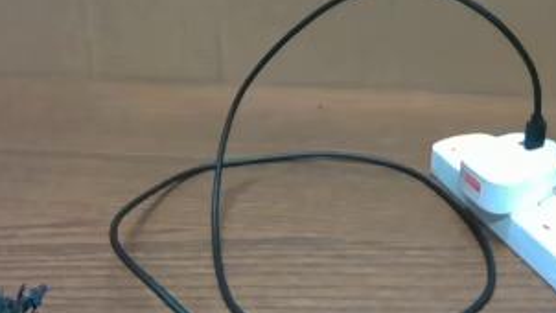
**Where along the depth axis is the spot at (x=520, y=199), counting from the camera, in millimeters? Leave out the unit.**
375

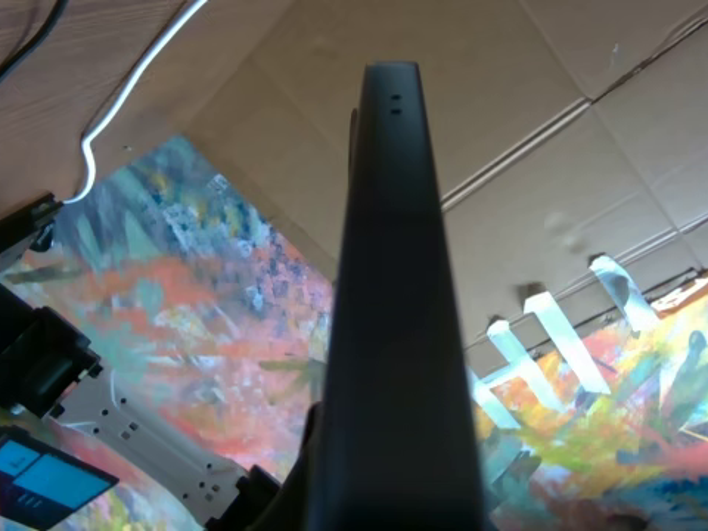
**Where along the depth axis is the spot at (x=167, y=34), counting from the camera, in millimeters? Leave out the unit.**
434

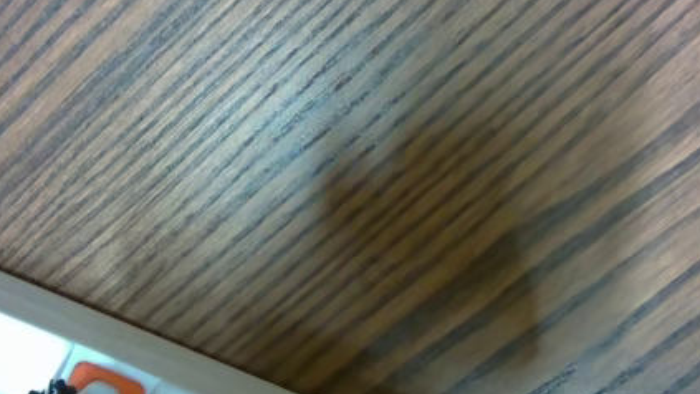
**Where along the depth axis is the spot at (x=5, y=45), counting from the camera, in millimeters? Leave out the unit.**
121

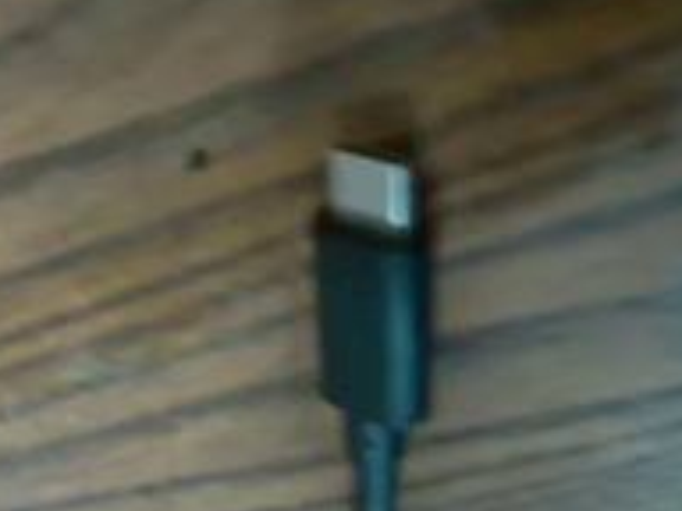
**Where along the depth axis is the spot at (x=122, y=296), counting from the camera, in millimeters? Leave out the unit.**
127

